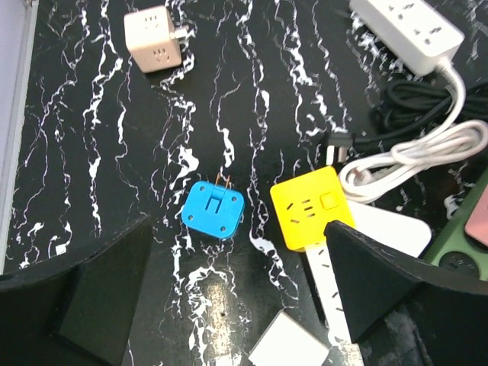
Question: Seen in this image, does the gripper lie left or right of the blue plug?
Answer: right

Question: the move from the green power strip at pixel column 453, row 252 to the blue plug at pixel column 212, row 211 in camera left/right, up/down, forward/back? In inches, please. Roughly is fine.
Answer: left: 9, up: 1 and forward: 2

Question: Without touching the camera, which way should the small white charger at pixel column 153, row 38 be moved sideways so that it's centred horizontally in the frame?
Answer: right

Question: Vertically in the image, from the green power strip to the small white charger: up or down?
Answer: up

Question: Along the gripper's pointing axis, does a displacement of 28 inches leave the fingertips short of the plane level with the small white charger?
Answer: No

